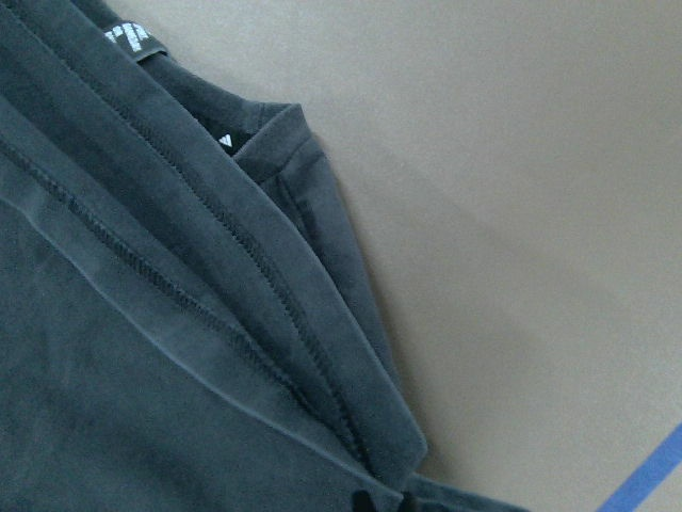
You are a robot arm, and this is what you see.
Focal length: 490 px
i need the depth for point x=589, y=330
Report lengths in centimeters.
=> 19.6 cm.
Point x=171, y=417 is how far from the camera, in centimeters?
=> 19.8 cm.
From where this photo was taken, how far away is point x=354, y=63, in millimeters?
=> 208 mm.
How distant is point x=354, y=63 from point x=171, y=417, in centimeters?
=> 16.4 cm.
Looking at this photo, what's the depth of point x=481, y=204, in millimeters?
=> 201 mm.
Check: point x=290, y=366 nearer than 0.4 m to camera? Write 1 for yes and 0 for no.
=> 1
